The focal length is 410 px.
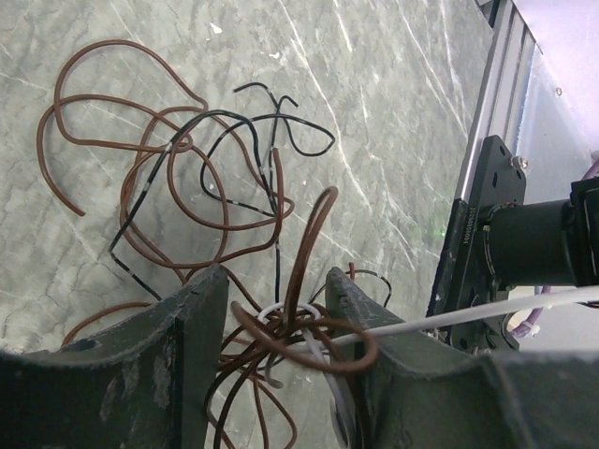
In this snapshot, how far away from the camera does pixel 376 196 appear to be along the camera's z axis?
0.848 feet

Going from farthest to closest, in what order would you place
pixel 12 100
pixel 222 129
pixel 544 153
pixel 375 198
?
pixel 544 153 → pixel 375 198 → pixel 222 129 → pixel 12 100

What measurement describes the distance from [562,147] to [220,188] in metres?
0.468

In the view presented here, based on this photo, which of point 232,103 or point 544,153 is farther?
point 544,153

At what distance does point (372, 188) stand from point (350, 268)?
56mm

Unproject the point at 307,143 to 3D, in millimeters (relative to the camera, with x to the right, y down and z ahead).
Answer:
(4, -45, 225)

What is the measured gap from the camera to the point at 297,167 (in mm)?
219

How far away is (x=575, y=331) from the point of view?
445 mm

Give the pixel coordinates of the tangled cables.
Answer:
[215,215]

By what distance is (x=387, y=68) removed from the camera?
284 mm

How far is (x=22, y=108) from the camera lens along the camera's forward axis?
0.140 metres

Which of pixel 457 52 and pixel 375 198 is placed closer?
pixel 375 198

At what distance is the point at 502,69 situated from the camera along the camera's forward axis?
0.405m

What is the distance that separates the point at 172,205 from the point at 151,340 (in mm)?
100

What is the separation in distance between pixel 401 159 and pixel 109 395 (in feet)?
0.825

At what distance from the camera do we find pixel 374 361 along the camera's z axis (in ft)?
0.265

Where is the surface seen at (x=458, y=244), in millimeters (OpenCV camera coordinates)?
(122, 15, 312)

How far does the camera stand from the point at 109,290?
15.1 centimetres
